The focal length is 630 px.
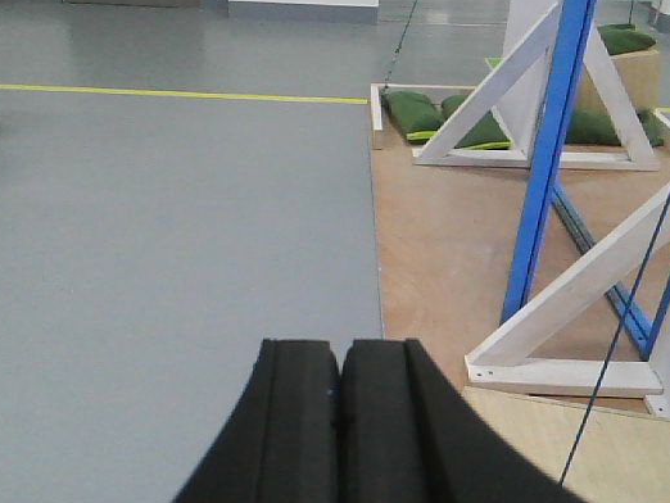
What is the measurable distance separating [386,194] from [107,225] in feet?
2.920

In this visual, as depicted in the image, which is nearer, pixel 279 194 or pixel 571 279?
pixel 571 279

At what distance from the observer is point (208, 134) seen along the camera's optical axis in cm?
253.9

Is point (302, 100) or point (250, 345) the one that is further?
point (302, 100)

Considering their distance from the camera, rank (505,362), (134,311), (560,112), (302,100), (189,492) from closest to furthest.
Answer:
(189,492)
(560,112)
(505,362)
(134,311)
(302,100)

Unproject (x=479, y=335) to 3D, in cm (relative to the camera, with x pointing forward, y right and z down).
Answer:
(152.1, 34.3, 19.9)

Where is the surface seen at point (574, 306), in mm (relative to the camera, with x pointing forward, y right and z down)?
(1279, 479, 108)

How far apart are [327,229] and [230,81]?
1.470m

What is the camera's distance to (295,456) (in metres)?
0.087

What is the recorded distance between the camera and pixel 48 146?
239.9 cm

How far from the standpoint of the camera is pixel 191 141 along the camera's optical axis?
8.117ft

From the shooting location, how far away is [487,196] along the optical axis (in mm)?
2103

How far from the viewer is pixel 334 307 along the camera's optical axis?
161.9cm

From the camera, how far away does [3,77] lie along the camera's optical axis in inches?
119.98

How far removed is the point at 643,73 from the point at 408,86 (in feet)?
3.126

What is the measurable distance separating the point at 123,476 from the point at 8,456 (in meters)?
0.230

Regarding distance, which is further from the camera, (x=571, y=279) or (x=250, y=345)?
(x=250, y=345)

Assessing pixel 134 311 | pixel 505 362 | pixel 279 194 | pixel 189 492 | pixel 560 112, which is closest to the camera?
pixel 189 492

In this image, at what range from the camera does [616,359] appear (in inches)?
56.34

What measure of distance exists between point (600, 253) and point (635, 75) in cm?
158.4

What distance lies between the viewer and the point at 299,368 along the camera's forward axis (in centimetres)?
10.5

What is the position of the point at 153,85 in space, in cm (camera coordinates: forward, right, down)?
(301.0, -86.9, -79.8)

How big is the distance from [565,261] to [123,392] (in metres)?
1.237
